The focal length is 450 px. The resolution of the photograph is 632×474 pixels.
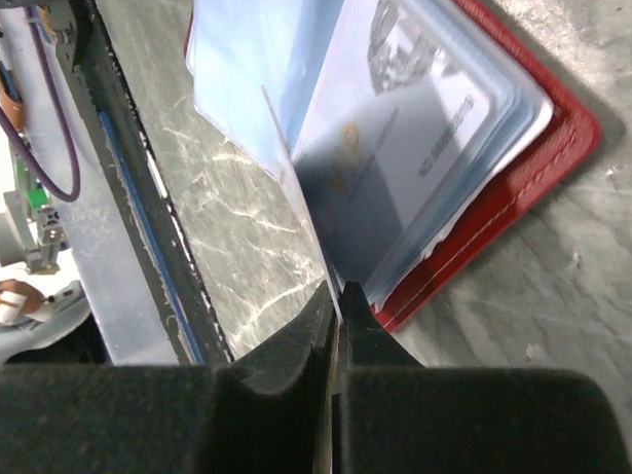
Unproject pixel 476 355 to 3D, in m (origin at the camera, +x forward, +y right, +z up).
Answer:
(0.133, 0.049, -0.036)

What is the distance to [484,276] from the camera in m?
0.122

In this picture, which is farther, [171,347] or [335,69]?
[171,347]

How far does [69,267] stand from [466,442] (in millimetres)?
1152

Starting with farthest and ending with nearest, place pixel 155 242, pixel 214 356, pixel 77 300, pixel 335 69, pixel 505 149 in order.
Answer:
pixel 77 300
pixel 155 242
pixel 214 356
pixel 335 69
pixel 505 149

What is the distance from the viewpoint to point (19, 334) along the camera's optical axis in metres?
1.029

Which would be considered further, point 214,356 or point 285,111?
point 214,356

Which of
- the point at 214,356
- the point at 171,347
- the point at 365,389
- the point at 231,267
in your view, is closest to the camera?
the point at 365,389

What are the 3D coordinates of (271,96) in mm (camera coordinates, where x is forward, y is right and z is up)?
(160, -15, 50)

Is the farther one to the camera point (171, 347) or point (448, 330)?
point (171, 347)

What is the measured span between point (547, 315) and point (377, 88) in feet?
0.248

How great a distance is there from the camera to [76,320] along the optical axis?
1071 millimetres

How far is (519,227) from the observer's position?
109mm

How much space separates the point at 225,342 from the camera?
12.13 inches

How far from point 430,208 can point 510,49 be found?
44mm

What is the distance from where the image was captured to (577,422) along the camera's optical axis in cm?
2.9

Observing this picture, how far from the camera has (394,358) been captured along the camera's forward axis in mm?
81

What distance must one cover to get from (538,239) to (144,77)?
0.849 feet

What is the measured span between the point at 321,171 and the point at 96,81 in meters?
0.288

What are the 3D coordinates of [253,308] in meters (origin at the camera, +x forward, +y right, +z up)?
(0.254, -0.034, -0.040)

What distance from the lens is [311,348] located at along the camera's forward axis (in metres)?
0.088

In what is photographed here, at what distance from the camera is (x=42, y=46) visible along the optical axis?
45.8 centimetres

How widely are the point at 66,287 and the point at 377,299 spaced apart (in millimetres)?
1118
